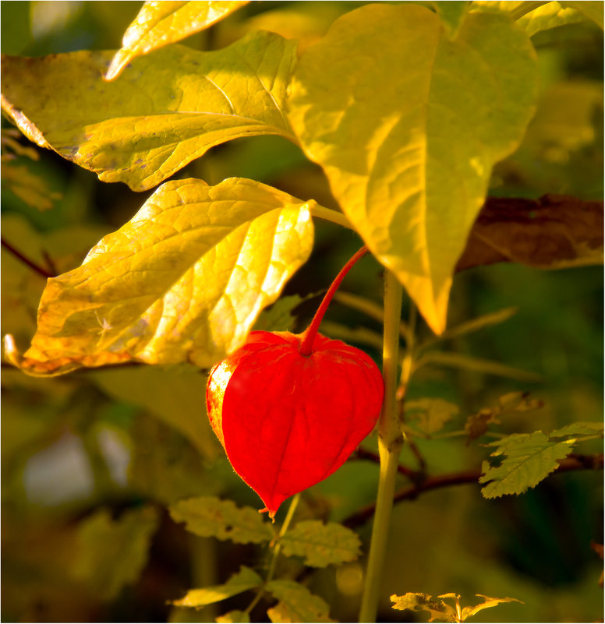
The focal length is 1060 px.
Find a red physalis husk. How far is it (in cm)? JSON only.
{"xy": [291, 410], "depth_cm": 28.1}
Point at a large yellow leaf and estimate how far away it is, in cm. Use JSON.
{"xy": [173, 280], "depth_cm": 26.1}
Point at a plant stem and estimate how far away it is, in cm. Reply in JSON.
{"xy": [384, 449], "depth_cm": 29.6}
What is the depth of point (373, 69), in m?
0.250
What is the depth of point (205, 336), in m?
0.247
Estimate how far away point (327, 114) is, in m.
0.244
